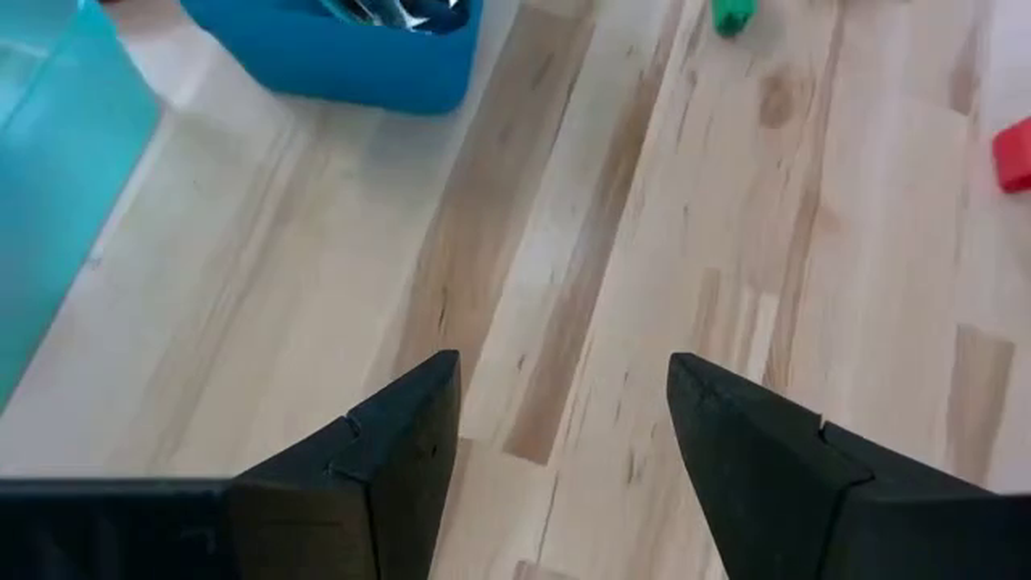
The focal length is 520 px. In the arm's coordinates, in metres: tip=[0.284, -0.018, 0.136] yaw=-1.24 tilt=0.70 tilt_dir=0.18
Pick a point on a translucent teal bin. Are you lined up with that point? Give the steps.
Translucent teal bin: at (81, 107)
Where the gripper would land if lowered vertically: (506, 436)
Gap right in the picture ~ -0.175 m
Gap up in the picture ~ 0.121 m
Picture right, in the arm's axes = (cos(yaw), sin(yaw)) = (cos(-1.24), sin(-1.24)) = (0.325, -0.946)
Picture up, in the arm's axes = (-sin(yaw), cos(yaw)) = (0.946, 0.325)
Move = gap right * picture right + gap up * picture up = -0.175 * (0.325, -0.946) + 0.121 * (0.946, 0.325) = (0.058, 0.205) m
Target = tip + move = (0.284, -0.018) + (0.058, 0.205) = (0.342, 0.187) m
Distance to move = sqrt(0.058**2 + 0.205**2) = 0.213 m
Lined up (within 0.02 m)? 0.213 >= 0.02, so no
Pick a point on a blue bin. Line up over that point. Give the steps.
Blue bin: at (313, 55)
Where the gripper would land if lowered vertically: (506, 436)
Gap right in the picture ~ -0.089 m
Gap up in the picture ~ 0.152 m
Picture right, in the arm's axes = (cos(yaw), sin(yaw)) = (cos(-1.24), sin(-1.24)) = (0.325, -0.946)
Picture up, in the arm's axes = (-sin(yaw), cos(yaw)) = (0.946, 0.325)
Move = gap right * picture right + gap up * picture up = -0.089 * (0.325, -0.946) + 0.152 * (0.946, 0.325) = (0.115, 0.134) m
Target = tip + move = (0.284, -0.018) + (0.115, 0.134) = (0.399, 0.116) m
Distance to move = sqrt(0.115**2 + 0.134**2) = 0.177 m
Lined up to begin with (within 0.02 m)? 0.177 >= 0.02, so no
